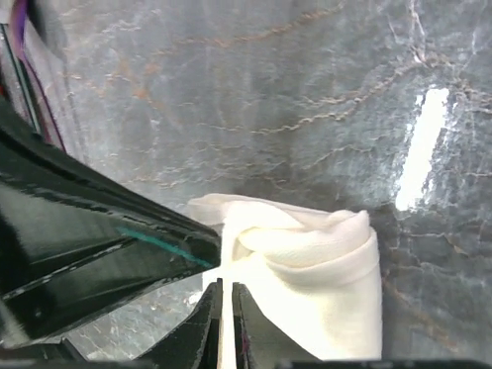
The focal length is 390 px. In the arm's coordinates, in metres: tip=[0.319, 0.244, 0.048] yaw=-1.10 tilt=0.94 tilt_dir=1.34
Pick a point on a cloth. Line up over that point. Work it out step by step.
Cloth: at (308, 262)
Spot straight below the gripper: (259, 279)
Gap right in the image ≈ 0.021 m
Gap up in the image ≈ 0.013 m
Image right, in the arm's axes = (cos(yaw), sin(yaw)) = (cos(-1.10), sin(-1.10)) = (0.454, -0.891)
Image up, in the arm's axes = (-sin(yaw), cos(yaw)) = (0.891, 0.454)
Move = gap right × image right + gap up × image up = 0.021 × (0.454, -0.891) + 0.013 × (0.891, 0.454) = (0.021, -0.013) m
Goal = tip + move = (0.319, 0.244) + (0.021, -0.013) = (0.340, 0.231) m
Length of the move = √(0.021² + (-0.013)²) = 0.025 m
Lined up to begin with (within 0.02 m)? 0.025 ≥ 0.02, so no
